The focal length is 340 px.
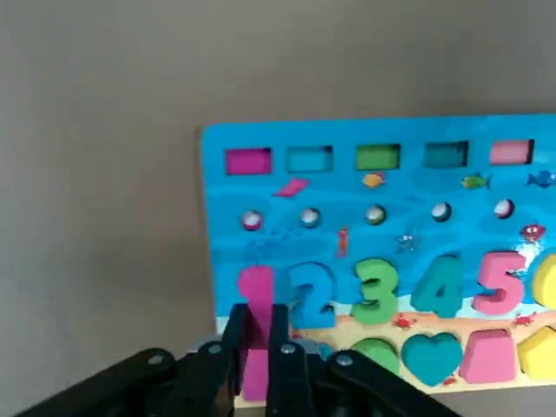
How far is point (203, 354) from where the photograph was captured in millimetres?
106

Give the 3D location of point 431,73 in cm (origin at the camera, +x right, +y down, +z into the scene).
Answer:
(8.4, -7.7, 18.4)

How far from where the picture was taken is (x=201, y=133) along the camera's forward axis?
0.606ft

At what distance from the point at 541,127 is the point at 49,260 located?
293mm

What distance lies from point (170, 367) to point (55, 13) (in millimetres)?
180

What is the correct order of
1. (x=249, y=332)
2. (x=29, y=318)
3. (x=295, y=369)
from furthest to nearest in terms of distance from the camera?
(x=29, y=318) → (x=249, y=332) → (x=295, y=369)

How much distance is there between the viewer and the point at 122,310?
20.6 cm

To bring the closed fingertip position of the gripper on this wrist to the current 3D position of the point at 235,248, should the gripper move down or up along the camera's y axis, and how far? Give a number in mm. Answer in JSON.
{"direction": "up", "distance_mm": 31}

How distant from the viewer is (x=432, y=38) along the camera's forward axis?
0.18 metres

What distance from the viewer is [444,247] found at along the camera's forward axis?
20.2cm

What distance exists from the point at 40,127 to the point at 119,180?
4.9 cm

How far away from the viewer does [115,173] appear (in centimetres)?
18.8

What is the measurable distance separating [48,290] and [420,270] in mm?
225

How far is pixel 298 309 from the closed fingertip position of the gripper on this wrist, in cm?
5.0

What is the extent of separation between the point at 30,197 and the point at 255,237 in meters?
0.13

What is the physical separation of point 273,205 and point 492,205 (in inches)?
5.10

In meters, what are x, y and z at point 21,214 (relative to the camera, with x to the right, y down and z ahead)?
(-0.147, 0.000, 0.190)

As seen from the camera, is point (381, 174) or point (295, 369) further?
point (381, 174)

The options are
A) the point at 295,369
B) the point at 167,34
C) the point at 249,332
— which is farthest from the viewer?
the point at 167,34

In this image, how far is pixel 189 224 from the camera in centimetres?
19.6

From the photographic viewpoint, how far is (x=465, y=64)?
18.4 cm

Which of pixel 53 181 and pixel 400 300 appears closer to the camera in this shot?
pixel 53 181

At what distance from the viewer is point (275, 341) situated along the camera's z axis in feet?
0.38

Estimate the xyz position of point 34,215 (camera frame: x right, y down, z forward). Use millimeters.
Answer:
(-140, 1, 191)

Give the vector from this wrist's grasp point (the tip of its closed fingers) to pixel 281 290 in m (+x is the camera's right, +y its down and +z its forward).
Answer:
(0.010, -0.004, 0.046)

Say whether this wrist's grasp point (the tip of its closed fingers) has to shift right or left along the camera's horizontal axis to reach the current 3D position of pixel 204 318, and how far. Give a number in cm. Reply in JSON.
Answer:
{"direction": "left", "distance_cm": 3.8}
